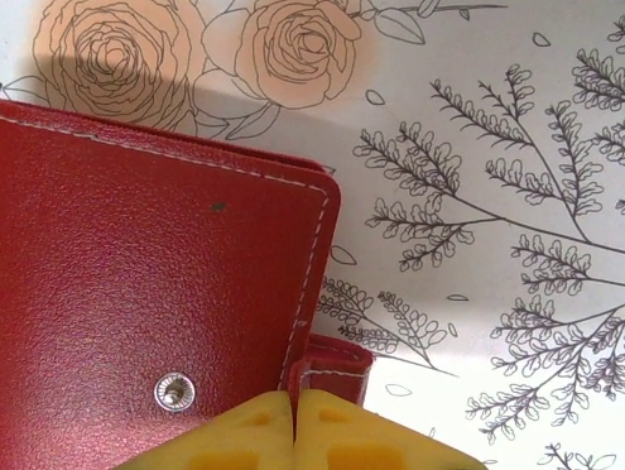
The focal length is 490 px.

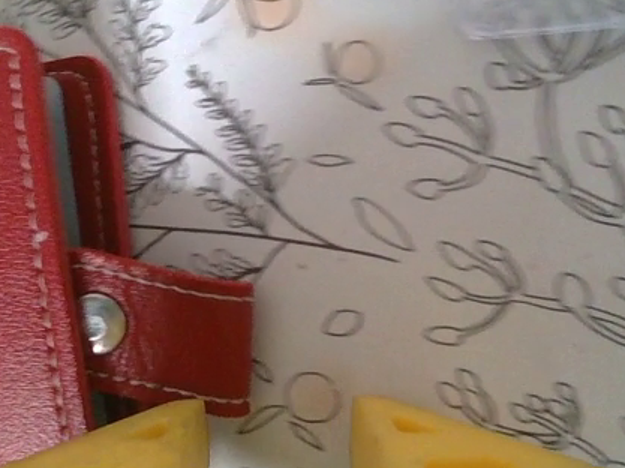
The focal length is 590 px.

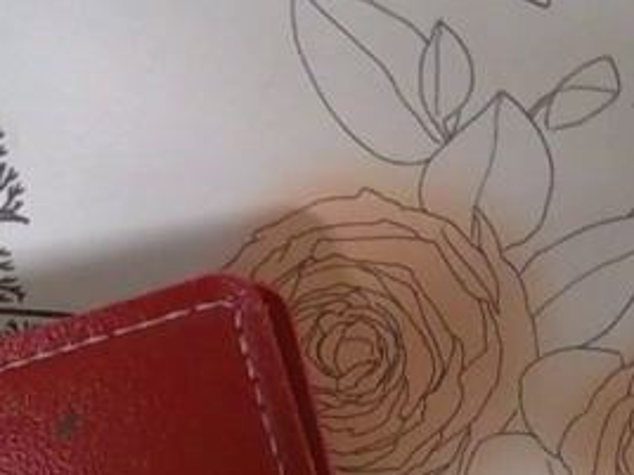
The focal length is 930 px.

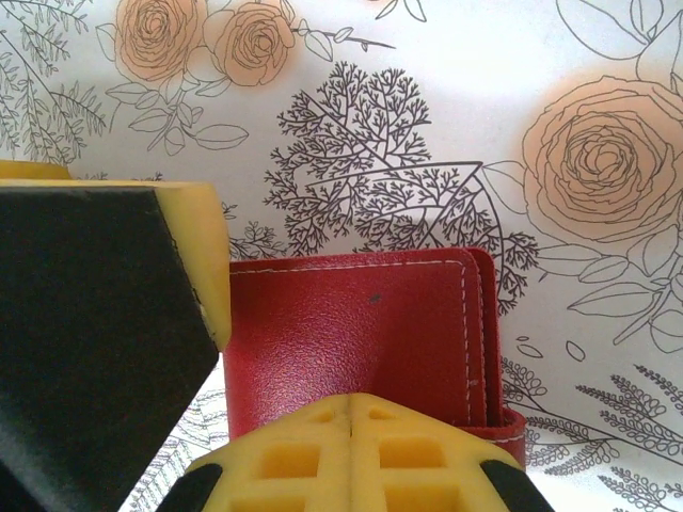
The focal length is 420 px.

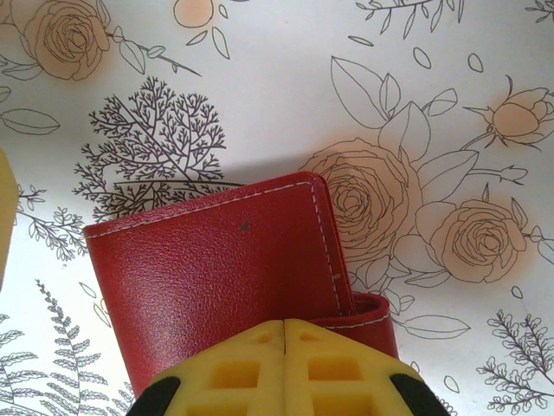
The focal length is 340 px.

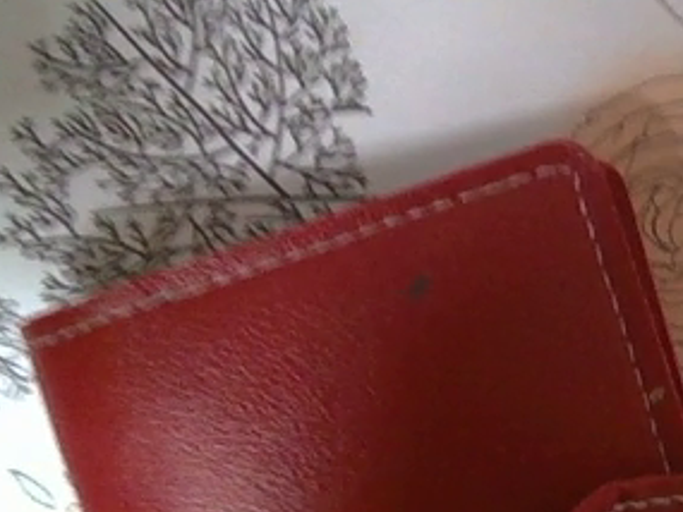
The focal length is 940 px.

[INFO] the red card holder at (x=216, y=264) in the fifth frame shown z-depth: 10 cm
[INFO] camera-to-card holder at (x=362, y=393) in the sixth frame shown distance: 10 cm
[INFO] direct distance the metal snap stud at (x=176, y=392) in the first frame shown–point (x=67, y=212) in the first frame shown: 4 cm
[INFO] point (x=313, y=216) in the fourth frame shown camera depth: 12 cm
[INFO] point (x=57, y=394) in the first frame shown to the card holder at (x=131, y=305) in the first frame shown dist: 3 cm
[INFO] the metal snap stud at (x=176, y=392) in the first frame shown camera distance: 10 cm
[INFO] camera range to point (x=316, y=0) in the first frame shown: 11 cm
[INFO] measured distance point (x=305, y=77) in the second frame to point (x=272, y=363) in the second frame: 5 cm
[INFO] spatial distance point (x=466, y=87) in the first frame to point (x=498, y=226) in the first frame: 3 cm
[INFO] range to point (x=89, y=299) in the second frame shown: 9 cm
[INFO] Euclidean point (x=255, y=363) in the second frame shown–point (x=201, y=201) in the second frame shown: 3 cm
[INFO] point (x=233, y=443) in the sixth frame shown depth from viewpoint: 10 cm
